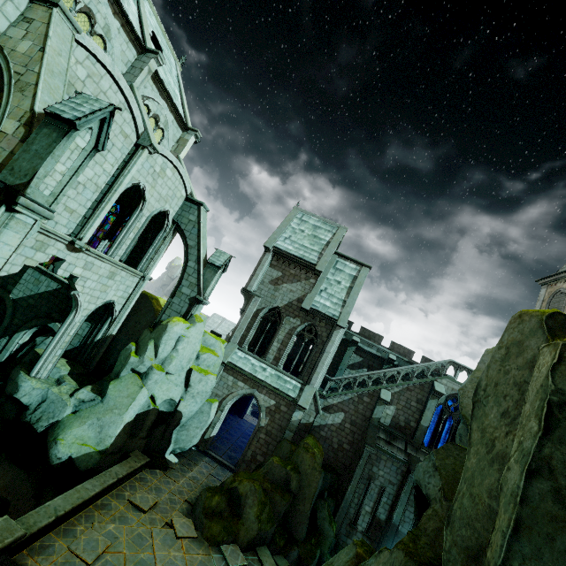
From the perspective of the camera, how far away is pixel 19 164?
23.5 ft

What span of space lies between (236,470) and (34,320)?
675 inches

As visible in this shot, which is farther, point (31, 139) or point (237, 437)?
point (237, 437)

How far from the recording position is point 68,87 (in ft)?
36.2

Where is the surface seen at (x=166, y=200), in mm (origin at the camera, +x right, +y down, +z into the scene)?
(-7667, -5451, 18656)

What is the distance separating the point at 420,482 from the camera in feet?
25.3

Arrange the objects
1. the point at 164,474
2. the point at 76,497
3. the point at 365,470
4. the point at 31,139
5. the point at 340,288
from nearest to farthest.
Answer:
1. the point at 31,139
2. the point at 76,497
3. the point at 164,474
4. the point at 365,470
5. the point at 340,288

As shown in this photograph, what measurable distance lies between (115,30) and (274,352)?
2165 cm

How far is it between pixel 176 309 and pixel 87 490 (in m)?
9.55

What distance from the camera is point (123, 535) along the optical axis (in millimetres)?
11062

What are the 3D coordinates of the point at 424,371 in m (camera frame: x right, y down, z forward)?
(10.70, 6.74, 21.47)

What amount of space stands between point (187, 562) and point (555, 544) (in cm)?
1355

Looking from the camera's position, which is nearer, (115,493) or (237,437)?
(115,493)

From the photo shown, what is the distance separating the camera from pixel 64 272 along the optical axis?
45.8 ft

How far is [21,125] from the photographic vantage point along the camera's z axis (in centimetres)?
771

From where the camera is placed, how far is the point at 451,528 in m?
4.89

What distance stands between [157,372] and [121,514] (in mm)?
6113

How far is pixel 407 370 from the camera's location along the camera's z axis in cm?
2155

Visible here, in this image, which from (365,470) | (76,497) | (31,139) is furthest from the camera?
(365,470)

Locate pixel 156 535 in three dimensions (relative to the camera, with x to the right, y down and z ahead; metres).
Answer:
(-5.24, 10.50, 11.77)

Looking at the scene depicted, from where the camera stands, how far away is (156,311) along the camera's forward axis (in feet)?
64.4

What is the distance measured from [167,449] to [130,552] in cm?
705
